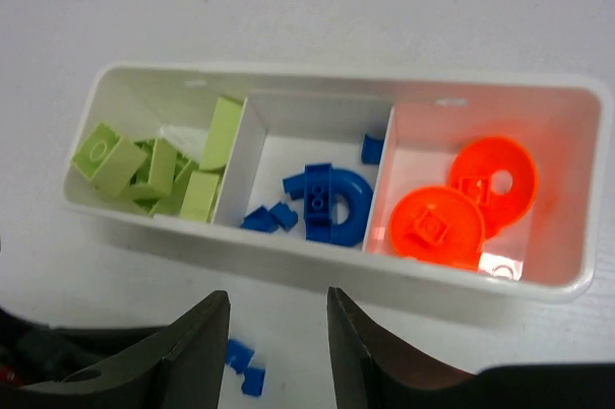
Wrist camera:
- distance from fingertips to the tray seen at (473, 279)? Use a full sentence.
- From the fingertips, the distance to the tray seen at (473, 279) comes to 7.9 cm.
